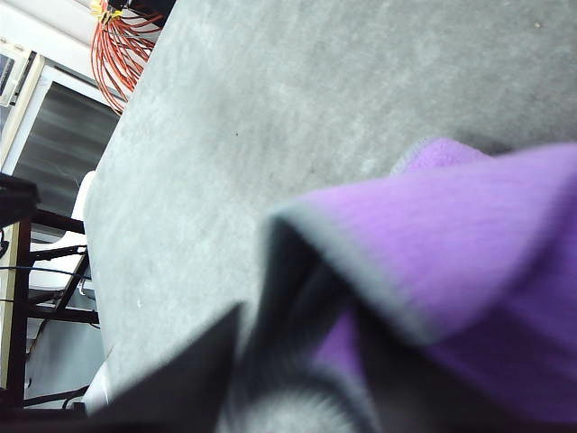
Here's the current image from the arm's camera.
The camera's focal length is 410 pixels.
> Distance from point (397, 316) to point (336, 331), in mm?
50 mm.
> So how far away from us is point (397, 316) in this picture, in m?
0.101 m.
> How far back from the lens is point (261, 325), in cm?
16.1 cm.
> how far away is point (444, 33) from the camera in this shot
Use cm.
20.2 cm.
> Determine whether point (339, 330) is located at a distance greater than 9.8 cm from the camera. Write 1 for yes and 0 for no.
1
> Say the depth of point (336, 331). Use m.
0.147 m.
